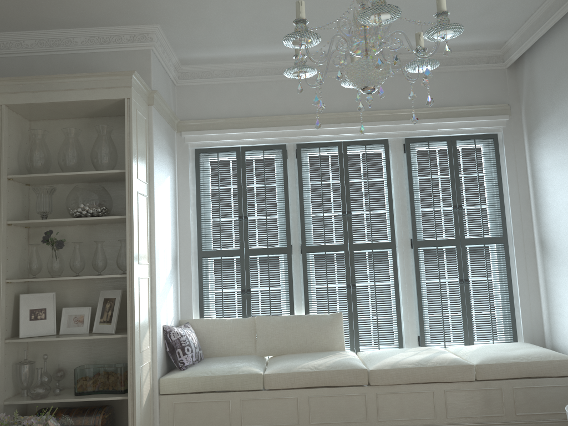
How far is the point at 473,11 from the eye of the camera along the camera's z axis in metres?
3.91

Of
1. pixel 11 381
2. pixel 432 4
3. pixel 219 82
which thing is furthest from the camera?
pixel 219 82

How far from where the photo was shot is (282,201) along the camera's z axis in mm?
4632

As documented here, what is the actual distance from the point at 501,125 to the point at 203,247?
9.87 feet

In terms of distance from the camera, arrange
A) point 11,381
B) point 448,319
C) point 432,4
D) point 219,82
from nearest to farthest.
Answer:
1. point 11,381
2. point 432,4
3. point 448,319
4. point 219,82

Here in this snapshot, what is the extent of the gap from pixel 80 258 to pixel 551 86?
3968mm

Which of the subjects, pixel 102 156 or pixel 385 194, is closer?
pixel 102 156

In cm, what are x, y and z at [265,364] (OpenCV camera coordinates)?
(-15, 126, 409)

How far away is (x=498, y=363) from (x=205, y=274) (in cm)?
256

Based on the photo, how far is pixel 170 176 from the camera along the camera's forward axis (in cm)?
433

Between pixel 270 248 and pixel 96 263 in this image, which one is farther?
pixel 270 248

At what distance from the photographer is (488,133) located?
4653 millimetres

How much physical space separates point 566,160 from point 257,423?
3.15 m

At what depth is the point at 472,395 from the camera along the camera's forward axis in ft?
11.9

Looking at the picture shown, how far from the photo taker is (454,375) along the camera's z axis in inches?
142

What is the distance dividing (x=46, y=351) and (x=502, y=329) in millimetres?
3789

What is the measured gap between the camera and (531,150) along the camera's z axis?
4452mm

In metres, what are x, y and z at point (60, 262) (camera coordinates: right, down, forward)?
(-1.62, 0.36, 3.57)

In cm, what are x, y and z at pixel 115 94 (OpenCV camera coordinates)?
(-119, -84, 348)

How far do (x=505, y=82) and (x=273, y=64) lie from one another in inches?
87.2

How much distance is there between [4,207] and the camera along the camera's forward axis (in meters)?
3.42

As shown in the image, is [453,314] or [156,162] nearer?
[156,162]

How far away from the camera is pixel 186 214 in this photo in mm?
4591
